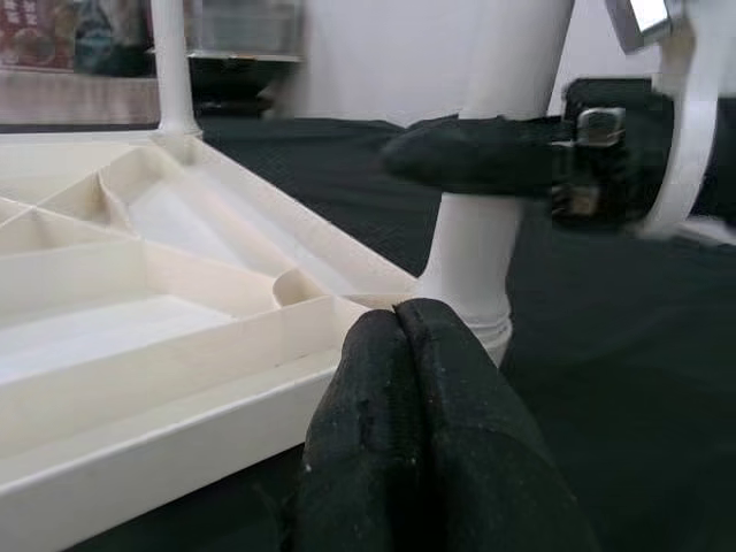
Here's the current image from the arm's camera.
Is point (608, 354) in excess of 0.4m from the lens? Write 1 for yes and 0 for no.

0

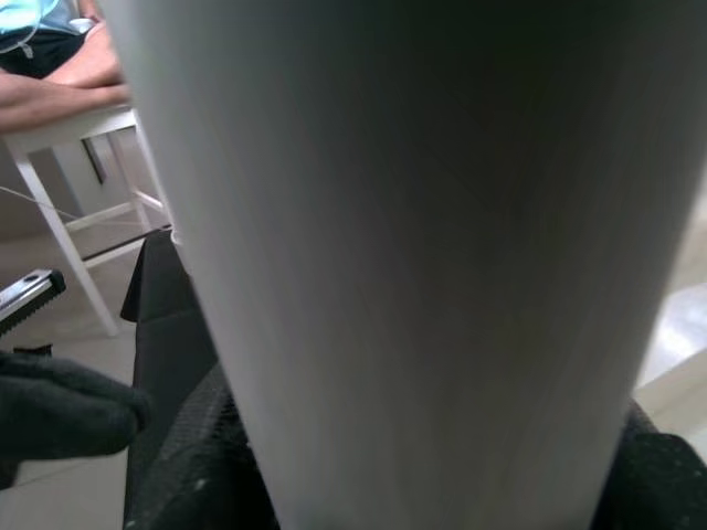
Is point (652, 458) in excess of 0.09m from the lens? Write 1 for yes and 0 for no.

0

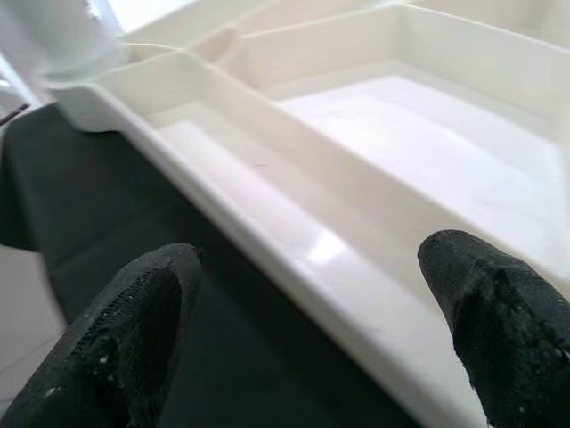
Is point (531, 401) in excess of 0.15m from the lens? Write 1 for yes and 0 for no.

0

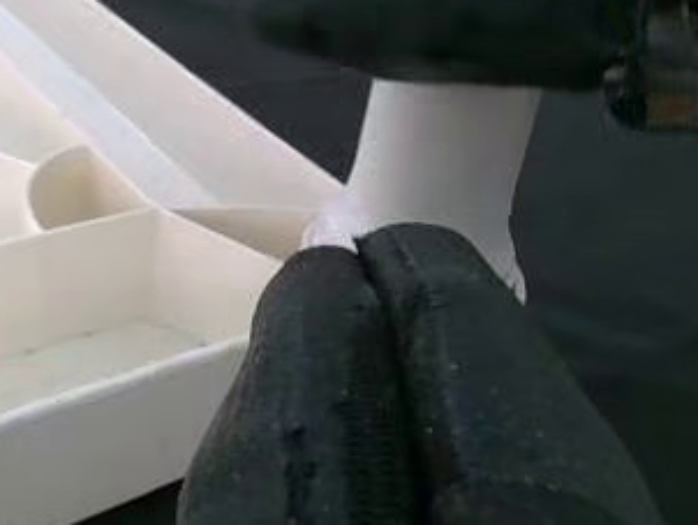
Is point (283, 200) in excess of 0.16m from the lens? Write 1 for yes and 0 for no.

1

